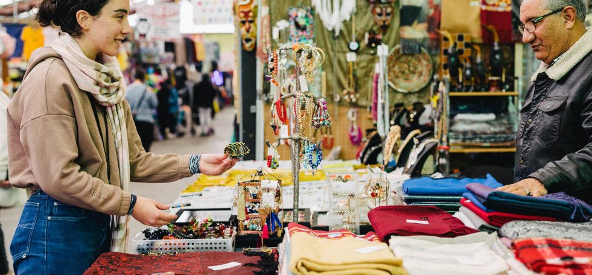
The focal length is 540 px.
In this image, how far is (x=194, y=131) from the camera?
14482mm

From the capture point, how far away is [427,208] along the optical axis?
1.89 metres

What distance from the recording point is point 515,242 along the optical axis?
1.34 meters

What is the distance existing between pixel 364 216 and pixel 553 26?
109cm

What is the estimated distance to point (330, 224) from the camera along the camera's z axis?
227 centimetres

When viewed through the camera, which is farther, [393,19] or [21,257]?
[393,19]

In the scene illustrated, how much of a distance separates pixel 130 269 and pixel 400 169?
7.97 ft

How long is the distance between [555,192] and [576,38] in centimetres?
69

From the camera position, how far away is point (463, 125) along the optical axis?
217 inches

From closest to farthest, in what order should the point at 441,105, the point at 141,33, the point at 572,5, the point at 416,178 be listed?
the point at 572,5, the point at 416,178, the point at 441,105, the point at 141,33

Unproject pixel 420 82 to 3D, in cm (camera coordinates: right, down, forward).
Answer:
(133, -59, 576)

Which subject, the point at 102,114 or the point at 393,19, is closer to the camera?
the point at 102,114

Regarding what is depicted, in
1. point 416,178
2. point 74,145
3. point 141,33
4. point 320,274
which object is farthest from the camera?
point 141,33

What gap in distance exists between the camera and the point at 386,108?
471 cm

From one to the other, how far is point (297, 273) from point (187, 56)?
1379 cm

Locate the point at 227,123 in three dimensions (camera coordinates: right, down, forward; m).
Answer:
(-2.26, -0.47, 17.63)

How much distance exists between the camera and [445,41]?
559 centimetres

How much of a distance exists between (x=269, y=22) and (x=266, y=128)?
3.58 feet

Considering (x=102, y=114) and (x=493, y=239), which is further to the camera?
(x=102, y=114)

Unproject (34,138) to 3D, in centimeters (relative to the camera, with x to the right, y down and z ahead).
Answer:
(-80, 0, 164)

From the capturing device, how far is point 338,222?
227 centimetres

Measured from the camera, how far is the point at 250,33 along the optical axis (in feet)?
18.2

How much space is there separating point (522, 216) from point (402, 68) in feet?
14.3
